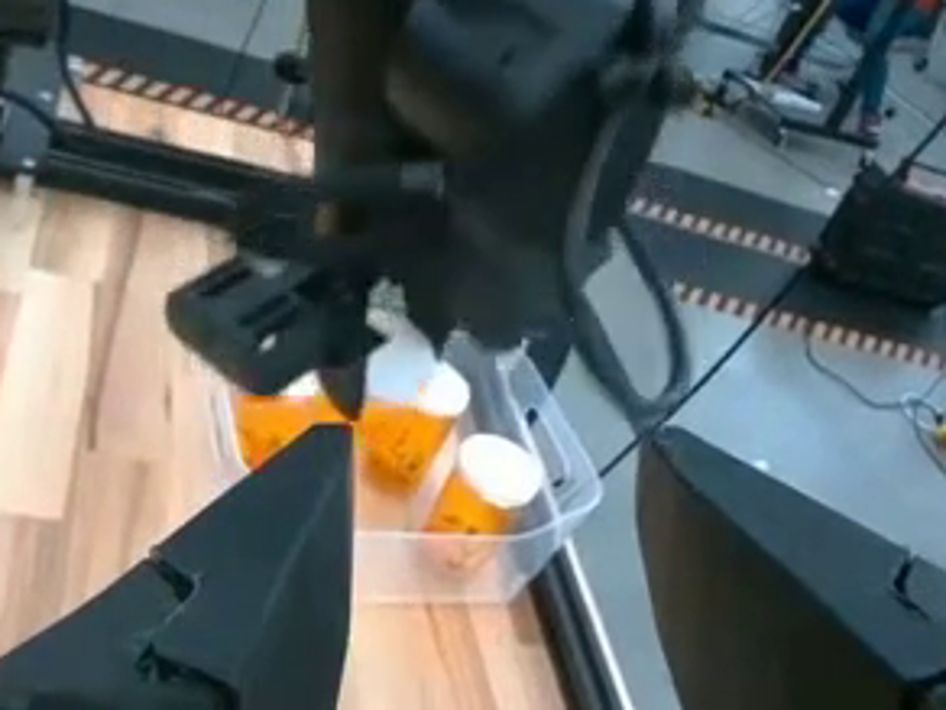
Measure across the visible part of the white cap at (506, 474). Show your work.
Actual size ≈ 4.5 cm
Edges: (460, 451), (538, 490)
Size in the image = √((538 - 460)² + (490 - 451)²) = 87 px
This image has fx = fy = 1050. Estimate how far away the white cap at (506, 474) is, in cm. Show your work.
Distance from the camera = focal length × actual size / size in the image = 1050 × 4.5 / 87 = 54.3 cm
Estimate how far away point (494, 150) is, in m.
0.29
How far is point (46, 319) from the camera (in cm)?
62.3
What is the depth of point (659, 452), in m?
0.10
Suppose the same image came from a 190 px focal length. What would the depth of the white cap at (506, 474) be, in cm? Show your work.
Distance from the camera = focal length × actual size / size in the image = 190 × 4.5 / 87 = 9.8 cm
